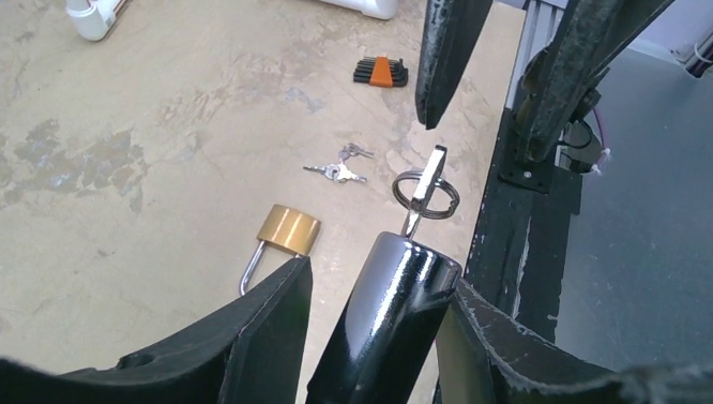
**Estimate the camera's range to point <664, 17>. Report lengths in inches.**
About 28.0 inches.

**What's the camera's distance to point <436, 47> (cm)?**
About 10.1 centimetres.

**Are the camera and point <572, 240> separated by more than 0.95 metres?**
No.

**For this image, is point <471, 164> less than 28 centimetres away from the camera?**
No.

